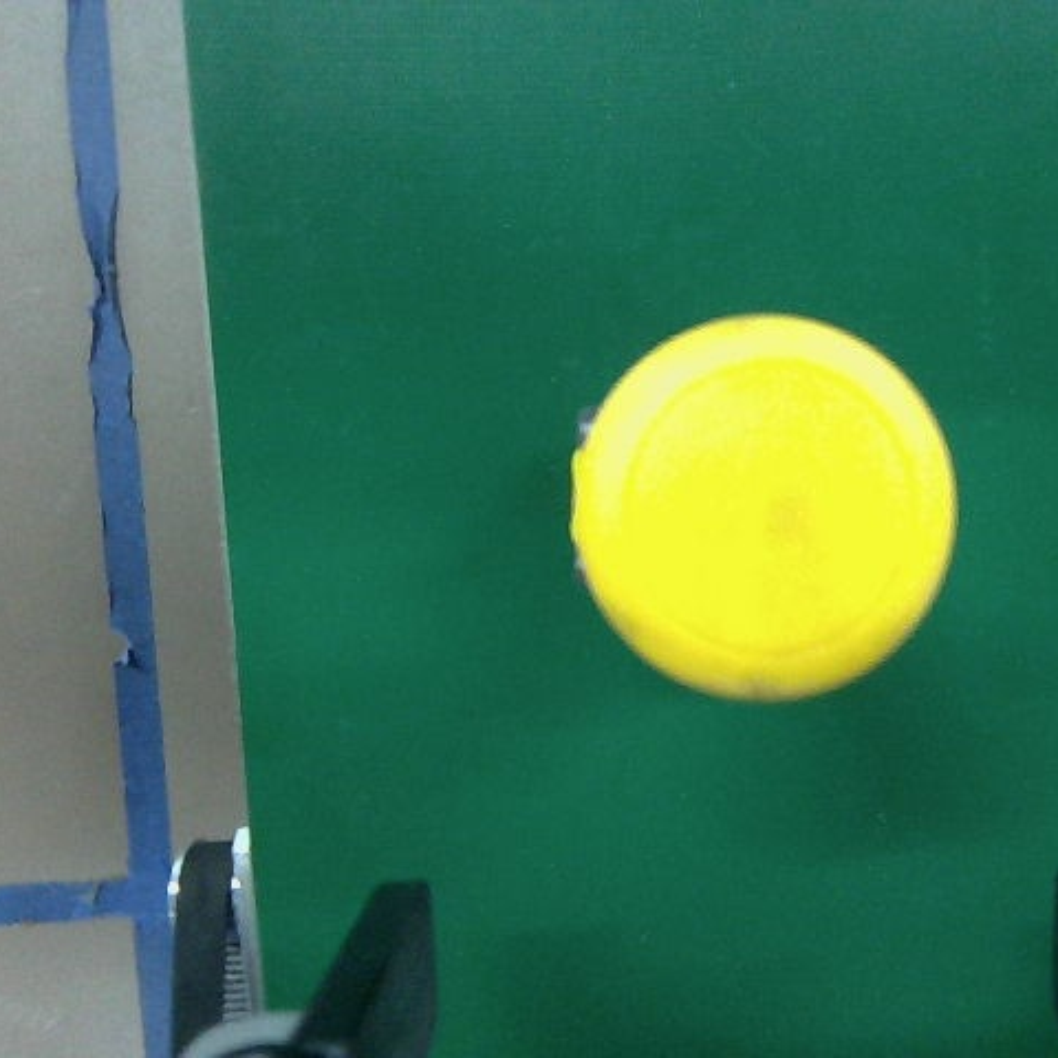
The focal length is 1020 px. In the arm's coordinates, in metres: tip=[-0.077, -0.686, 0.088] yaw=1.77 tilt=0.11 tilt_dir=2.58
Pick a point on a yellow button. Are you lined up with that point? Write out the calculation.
Yellow button: at (761, 527)
Going straight down, the gripper lands at: (725, 867)
Gap right in the picture ≈ 0.002 m
Gap up in the picture ≈ 0.059 m
Picture right, in the arm's axes = (cos(yaw), sin(yaw)) = (cos(1.77), sin(1.77)) = (-0.198, 0.980)
Picture up, in the arm's axes = (-sin(yaw), cos(yaw)) = (-0.980, -0.198)
Move = gap right × picture right + gap up × picture up = 0.002 × (-0.198, 0.980) + 0.059 × (-0.980, -0.198) = (-0.058, -0.010) m
New position = tip + move = (-0.077, -0.686) + (-0.058, -0.010) = (-0.135, -0.696) m
Length of the move = √((-0.058)² + (-0.010)²) = 0.059 m
Lined up (within 0.02 m)? 0.059 ≥ 0.02, so no
